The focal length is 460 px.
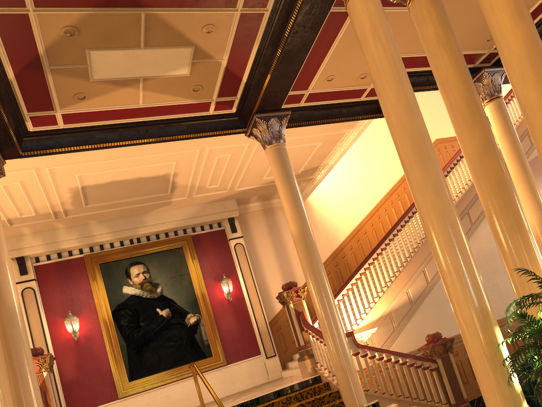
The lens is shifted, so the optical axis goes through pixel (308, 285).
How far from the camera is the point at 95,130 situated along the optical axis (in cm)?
696

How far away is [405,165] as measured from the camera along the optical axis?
456cm

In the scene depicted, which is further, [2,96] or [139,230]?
[139,230]

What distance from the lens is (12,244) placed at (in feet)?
32.8

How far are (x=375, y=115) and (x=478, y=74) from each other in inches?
77.5

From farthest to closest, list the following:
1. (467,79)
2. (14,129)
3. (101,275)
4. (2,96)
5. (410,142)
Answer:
(101,275)
(14,129)
(2,96)
(467,79)
(410,142)

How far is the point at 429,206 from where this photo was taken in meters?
4.42

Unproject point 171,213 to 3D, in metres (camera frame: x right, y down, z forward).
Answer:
(-3.39, -1.78, 11.37)

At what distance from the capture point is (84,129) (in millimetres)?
6881

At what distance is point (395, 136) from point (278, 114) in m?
3.53

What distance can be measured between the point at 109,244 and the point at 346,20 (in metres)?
7.57

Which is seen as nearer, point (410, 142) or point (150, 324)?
point (410, 142)

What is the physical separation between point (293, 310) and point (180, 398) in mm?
4231

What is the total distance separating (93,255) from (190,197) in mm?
2623

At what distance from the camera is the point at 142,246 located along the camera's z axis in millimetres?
11281

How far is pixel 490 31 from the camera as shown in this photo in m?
4.36

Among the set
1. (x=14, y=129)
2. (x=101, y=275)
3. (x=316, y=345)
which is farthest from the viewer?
(x=101, y=275)

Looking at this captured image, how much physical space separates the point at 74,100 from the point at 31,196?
3193mm

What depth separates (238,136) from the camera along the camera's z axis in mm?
8891

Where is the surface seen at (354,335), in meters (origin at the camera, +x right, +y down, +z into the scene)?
(0.83, 0.86, 7.91)

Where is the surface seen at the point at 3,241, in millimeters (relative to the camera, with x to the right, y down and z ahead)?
(-3949, -573, 5969)

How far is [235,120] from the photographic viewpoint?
7887mm

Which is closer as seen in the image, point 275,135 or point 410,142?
point 410,142
